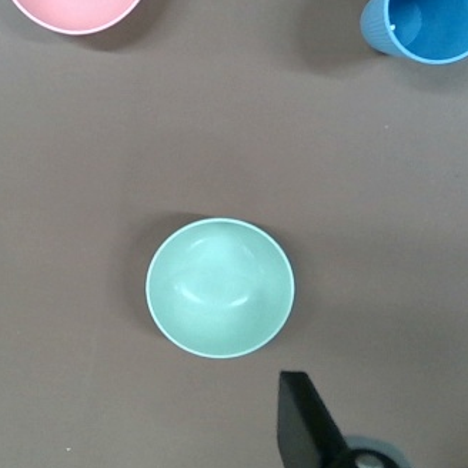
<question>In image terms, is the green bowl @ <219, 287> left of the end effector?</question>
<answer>No</answer>
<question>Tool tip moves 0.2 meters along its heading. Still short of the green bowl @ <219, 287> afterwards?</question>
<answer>Yes</answer>
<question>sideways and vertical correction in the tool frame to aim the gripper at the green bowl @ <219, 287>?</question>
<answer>Right by 0.076 meters; down by 0.091 meters</answer>
